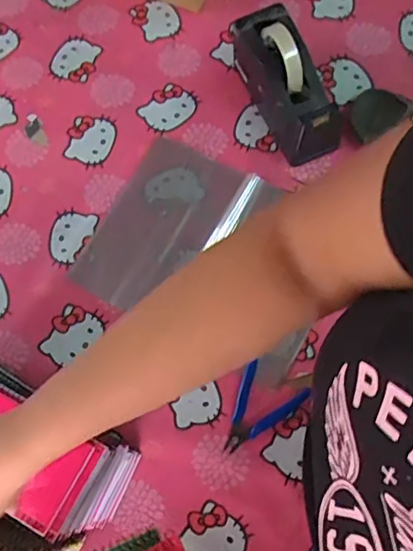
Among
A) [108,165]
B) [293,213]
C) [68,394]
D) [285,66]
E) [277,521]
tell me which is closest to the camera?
[293,213]

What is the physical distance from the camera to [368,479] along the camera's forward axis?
0.260 meters

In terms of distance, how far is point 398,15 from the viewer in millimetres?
830

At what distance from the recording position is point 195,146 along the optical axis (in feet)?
2.616

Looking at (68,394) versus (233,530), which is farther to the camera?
(233,530)

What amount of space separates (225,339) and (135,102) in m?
0.552

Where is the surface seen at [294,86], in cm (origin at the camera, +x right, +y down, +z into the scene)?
(11.4, -24.5, 71.6)

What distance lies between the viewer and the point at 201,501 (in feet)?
2.071

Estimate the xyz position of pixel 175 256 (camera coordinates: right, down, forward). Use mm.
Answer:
(-42, -26, 746)

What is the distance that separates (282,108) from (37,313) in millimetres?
425

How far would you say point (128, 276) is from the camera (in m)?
0.729

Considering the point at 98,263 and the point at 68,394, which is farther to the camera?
the point at 98,263

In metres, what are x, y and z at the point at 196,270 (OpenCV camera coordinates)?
(-0.007, -0.003, 0.365)

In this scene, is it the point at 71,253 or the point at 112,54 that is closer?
the point at 71,253

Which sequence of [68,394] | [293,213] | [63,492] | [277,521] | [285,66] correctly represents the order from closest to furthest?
[293,213], [68,394], [63,492], [277,521], [285,66]

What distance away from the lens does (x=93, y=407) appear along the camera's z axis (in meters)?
0.371

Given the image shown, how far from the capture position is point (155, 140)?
0.786 meters

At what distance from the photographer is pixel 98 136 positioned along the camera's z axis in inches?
31.64

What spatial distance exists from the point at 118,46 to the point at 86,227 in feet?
0.993

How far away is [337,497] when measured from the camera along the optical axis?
0.282 m

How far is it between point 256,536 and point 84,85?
67.2 centimetres

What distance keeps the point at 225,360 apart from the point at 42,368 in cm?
39.2

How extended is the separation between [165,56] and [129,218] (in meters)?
0.273
